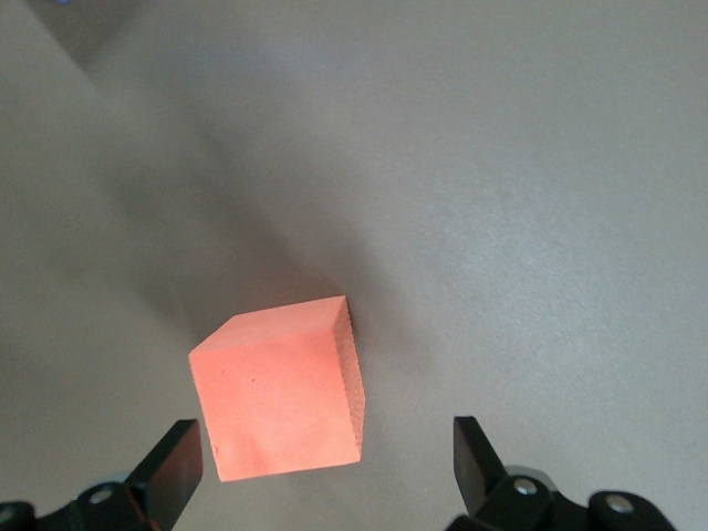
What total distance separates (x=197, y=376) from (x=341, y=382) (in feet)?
0.193

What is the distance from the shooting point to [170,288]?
23.0cm

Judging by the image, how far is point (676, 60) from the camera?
20.0cm

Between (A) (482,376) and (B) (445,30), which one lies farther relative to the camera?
(A) (482,376)

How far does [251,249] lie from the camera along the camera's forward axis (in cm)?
22.5

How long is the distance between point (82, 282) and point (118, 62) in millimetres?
117

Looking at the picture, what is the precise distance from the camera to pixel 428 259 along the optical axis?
0.220 meters

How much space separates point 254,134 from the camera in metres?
0.216

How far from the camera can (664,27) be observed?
198mm

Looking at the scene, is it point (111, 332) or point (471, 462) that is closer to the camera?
point (471, 462)

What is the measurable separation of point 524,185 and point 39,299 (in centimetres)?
26.7

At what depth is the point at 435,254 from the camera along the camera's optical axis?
0.220m

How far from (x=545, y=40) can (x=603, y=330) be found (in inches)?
5.79

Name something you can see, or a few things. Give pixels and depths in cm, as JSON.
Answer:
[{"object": "orange block", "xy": [282, 404], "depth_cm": 17.3}]

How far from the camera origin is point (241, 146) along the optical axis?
21.7 centimetres

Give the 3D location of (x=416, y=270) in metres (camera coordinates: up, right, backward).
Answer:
(-0.002, 0.031, -0.222)

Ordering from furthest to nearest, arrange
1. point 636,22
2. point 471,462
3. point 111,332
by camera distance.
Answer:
point 111,332 > point 636,22 > point 471,462

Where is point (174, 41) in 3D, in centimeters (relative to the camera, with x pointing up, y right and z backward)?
(11.3, -9.1, -21.1)
